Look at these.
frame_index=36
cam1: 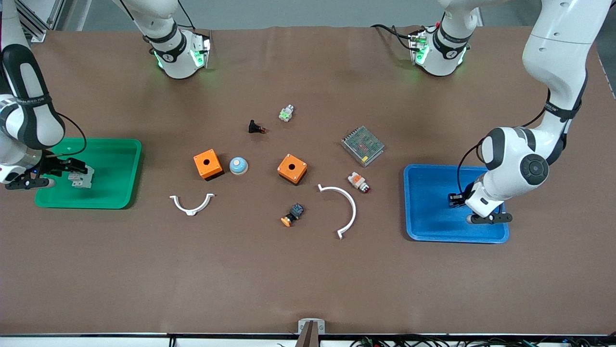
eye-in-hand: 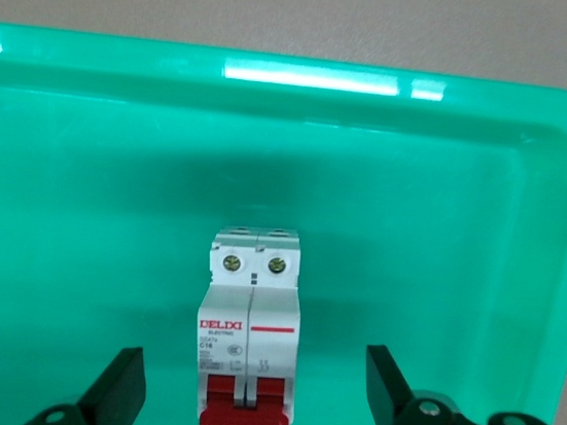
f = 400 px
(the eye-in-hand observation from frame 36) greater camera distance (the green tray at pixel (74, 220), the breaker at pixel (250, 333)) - The green tray
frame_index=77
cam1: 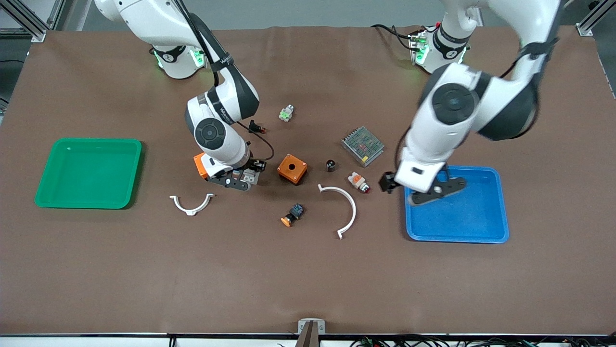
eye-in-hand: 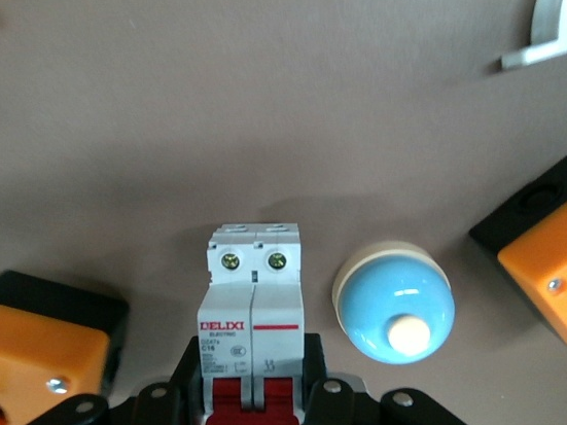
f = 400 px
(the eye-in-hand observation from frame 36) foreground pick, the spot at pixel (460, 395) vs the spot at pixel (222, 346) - The spot at pixel (222, 346)
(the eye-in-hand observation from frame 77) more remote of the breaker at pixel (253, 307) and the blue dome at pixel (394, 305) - The blue dome
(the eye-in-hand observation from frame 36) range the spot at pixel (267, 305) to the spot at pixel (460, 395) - 0.137 metres
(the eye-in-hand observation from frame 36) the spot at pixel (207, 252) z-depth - 0.201 metres
